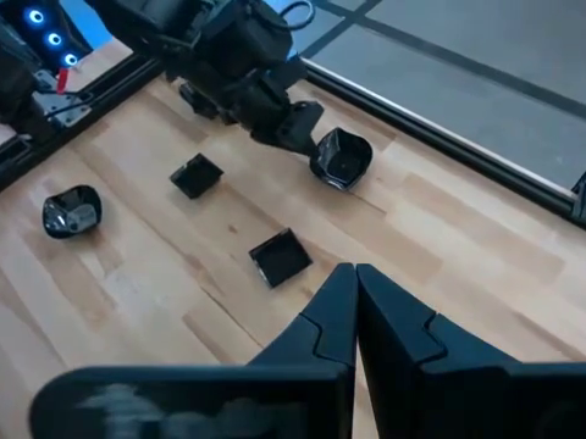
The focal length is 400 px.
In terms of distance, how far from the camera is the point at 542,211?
48.1cm

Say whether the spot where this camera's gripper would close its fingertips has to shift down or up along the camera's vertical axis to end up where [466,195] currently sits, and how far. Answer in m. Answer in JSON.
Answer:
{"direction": "up", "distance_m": 0.050}

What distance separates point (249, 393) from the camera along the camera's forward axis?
3.5cm

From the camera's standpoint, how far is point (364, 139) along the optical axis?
555mm

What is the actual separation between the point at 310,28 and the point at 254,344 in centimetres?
202.0

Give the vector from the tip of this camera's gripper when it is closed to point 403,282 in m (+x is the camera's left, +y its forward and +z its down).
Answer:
(-0.115, 0.367, 0.058)

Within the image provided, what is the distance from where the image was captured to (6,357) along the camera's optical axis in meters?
0.533

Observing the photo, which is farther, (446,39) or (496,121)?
(446,39)

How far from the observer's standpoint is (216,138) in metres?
0.658

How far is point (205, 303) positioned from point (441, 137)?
39.7 centimetres

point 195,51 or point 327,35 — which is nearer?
point 195,51

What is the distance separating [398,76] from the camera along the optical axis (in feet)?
5.948

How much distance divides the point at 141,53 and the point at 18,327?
39.4 cm

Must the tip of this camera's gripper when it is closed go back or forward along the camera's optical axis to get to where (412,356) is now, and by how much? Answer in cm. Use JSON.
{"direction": "back", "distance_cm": 4.5}

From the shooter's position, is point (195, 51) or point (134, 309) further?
point (134, 309)

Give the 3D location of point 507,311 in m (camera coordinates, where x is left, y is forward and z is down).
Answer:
(-0.243, 0.432, 0.104)

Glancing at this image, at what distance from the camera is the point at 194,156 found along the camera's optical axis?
644 millimetres

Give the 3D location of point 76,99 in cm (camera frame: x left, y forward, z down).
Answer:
(37.9, 72.8, -21.2)

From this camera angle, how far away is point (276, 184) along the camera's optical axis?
0.586m

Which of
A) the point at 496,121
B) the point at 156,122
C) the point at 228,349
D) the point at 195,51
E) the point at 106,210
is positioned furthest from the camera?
the point at 496,121

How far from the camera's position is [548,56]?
1709 mm

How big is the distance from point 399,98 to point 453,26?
57.8 centimetres

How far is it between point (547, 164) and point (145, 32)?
4.987 ft

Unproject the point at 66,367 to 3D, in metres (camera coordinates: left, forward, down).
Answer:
(0.276, 0.510, 0.181)

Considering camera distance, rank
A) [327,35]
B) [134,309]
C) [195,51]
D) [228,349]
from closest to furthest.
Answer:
[195,51]
[228,349]
[134,309]
[327,35]

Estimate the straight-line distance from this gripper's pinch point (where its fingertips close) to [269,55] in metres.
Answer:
0.361

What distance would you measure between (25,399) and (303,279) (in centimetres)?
36.0
